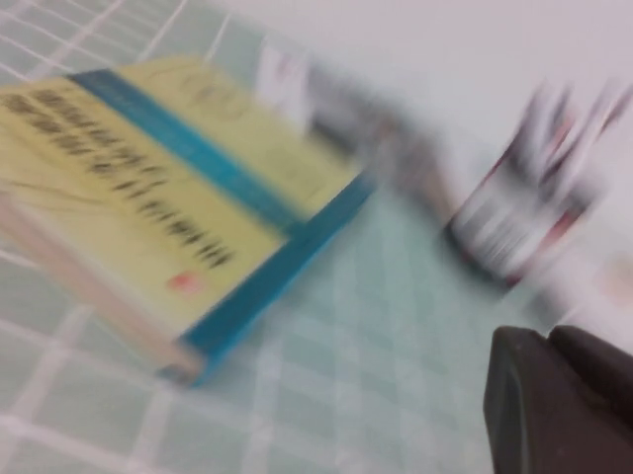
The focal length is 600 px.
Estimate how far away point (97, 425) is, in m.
0.235
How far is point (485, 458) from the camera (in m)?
0.370
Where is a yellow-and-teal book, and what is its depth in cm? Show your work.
Location: (168, 197)
Edges: (41, 80), (283, 289)
Apparent size = √((283 − 41)² + (289 − 80)²) = 320 px
Real size ≈ 19.8 cm
Distance from the camera = focal length × real size ÷ apparent size = 600 × 19.8 ÷ 320 = 37.1 cm
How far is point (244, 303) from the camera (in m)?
0.311
